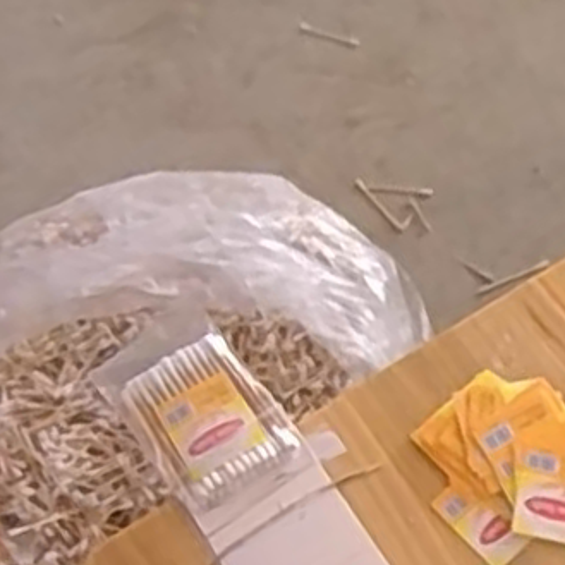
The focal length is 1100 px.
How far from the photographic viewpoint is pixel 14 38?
1.300 meters

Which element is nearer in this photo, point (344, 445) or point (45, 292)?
point (344, 445)

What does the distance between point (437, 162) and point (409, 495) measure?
2.235ft

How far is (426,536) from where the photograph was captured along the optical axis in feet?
1.553

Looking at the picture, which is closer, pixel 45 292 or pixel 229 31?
pixel 45 292

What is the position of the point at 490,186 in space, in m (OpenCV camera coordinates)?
(0.208, -0.095, 1.118)

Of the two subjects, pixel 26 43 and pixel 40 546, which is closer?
pixel 40 546

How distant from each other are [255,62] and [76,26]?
0.223 m

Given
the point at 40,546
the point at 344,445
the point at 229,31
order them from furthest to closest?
the point at 229,31
the point at 40,546
the point at 344,445

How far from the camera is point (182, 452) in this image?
1.610ft

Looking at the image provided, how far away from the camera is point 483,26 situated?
3.946 ft

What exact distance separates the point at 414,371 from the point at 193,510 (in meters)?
0.120

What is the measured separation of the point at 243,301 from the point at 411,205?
26.7 centimetres

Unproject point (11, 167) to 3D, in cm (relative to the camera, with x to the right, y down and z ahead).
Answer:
(-28.4, -11.9, 117.1)

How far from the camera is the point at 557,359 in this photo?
507 millimetres

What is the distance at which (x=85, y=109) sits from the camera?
1.208m

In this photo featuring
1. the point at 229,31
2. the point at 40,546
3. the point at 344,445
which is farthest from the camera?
the point at 229,31

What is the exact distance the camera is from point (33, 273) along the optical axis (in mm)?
899

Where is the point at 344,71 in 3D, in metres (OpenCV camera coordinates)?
(0.065, -0.220, 1.184)

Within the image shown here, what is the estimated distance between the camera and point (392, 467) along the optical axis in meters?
0.488

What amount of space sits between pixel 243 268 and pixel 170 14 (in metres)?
0.493

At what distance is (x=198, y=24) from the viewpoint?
1.260 m

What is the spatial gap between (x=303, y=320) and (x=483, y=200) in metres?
0.303
